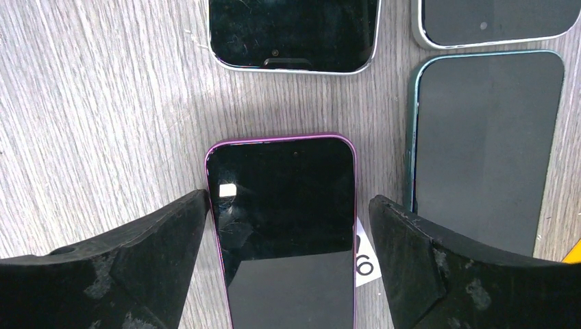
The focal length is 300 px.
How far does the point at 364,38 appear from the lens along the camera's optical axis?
12.3cm

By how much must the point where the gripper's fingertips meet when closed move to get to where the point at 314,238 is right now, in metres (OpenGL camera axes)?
(0.015, -0.020, -0.002)

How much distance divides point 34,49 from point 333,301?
0.191m

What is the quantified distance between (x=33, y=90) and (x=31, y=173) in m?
0.041

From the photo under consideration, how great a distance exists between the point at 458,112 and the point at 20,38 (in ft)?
0.655

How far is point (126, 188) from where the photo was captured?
149 millimetres

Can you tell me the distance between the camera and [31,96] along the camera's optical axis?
135 millimetres

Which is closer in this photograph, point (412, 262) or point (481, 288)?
point (481, 288)

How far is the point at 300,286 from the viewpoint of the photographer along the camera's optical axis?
0.161 meters

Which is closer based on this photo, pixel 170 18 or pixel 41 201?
pixel 170 18

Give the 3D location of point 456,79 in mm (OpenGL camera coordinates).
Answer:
(75, 40, -135)

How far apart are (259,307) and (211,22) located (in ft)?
0.477

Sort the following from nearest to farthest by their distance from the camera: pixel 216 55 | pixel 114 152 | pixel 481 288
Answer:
1. pixel 481 288
2. pixel 216 55
3. pixel 114 152

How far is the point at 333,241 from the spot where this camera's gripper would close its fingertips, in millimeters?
33

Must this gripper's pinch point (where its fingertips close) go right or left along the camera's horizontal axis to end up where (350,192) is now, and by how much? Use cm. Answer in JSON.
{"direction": "right", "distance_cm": 3.1}

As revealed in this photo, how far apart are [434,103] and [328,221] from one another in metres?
0.075

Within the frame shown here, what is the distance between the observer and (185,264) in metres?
0.122

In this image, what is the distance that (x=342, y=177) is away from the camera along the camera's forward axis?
142mm

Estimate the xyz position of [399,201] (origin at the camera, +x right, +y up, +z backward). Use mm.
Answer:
(57, -19, -158)

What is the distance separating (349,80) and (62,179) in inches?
5.89

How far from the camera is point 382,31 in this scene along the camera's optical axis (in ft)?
0.437

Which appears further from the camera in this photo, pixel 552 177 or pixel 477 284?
pixel 552 177

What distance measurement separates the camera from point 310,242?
0.499 ft

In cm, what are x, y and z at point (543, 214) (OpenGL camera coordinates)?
(14.1, -2.7, -16.5)

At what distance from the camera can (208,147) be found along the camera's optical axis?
0.476 ft

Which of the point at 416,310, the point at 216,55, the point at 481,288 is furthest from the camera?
the point at 216,55

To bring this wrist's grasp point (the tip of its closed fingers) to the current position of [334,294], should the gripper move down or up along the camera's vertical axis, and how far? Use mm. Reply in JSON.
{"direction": "down", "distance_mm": 55}
